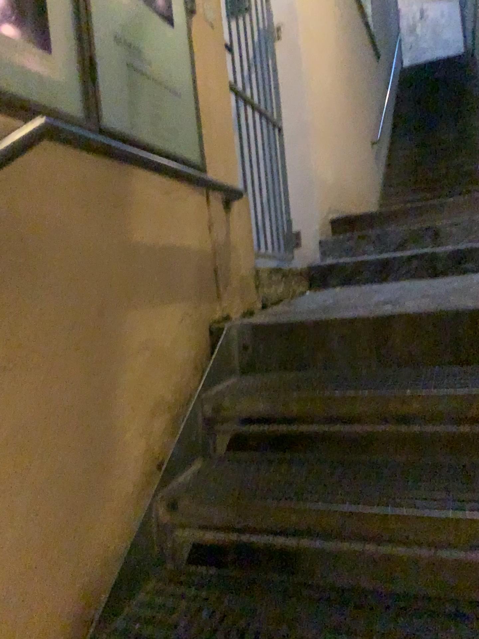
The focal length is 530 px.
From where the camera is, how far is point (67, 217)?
1.19 meters

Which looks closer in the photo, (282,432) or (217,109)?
(282,432)

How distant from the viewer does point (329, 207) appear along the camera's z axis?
3.90 m

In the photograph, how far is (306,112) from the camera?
3.68 metres

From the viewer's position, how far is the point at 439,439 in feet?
4.21

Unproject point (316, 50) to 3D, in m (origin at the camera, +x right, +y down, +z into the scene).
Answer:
(0.62, -2.08, 4.22)

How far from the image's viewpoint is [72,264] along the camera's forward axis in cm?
119

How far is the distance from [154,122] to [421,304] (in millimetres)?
1275

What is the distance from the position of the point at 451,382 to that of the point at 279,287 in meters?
1.34

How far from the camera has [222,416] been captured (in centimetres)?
150

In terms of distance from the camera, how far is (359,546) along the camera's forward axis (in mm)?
1094

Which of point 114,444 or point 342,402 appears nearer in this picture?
point 114,444

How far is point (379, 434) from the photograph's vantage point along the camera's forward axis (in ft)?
4.51

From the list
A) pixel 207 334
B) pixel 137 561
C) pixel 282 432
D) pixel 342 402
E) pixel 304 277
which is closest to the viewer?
pixel 137 561

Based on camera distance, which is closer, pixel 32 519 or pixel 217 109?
pixel 32 519

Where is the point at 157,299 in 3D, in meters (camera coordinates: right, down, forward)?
(-0.23, -0.04, 1.54)

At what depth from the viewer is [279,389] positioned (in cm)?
151

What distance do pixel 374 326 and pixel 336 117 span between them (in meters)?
3.22

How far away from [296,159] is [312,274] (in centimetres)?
93

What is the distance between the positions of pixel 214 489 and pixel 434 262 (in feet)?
7.04

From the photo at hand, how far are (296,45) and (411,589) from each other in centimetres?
345

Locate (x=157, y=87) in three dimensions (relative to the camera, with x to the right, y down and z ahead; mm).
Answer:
(-248, -688, 1629)

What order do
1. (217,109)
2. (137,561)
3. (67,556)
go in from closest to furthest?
(67,556) → (137,561) → (217,109)
